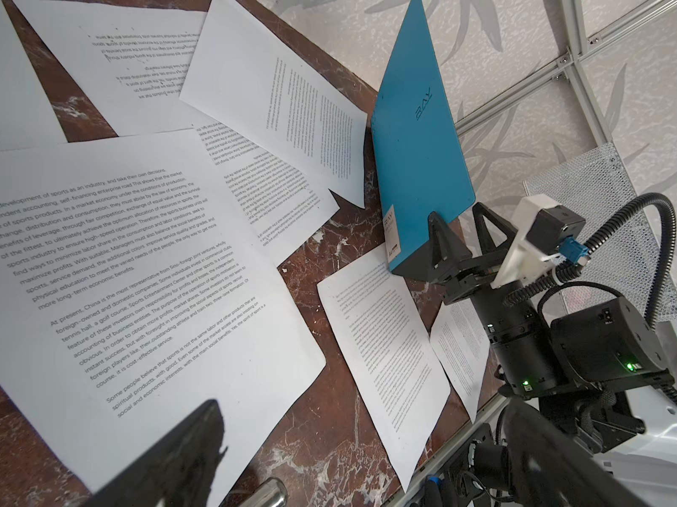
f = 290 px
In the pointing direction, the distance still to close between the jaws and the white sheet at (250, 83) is 15.3 inches.
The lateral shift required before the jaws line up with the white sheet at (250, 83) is 5.9 inches left.
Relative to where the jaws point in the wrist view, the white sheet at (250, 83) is 4.2 inches up.
